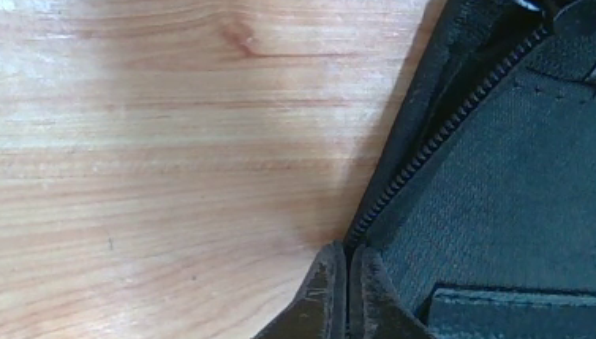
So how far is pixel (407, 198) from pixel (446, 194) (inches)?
0.4 inches
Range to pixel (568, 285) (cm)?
Pixel (568, 285) sits about 16.7 centimetres away.
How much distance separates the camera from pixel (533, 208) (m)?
About 0.152 metres.
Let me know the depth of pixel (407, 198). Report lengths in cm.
14.5 centimetres, roughly.
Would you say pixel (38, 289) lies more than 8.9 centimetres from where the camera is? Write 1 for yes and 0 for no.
1
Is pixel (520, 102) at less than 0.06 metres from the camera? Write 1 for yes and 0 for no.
0
